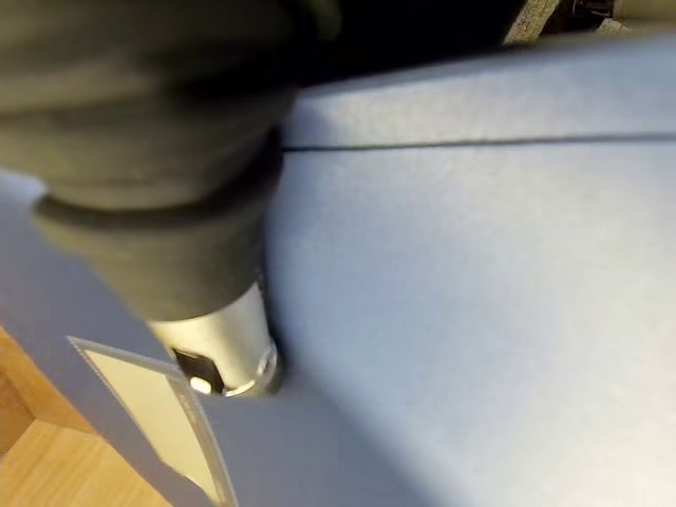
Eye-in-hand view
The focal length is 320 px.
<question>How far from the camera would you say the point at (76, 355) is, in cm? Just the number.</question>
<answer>14.2</answer>
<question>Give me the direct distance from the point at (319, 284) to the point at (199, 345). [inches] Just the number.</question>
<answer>1.3</answer>
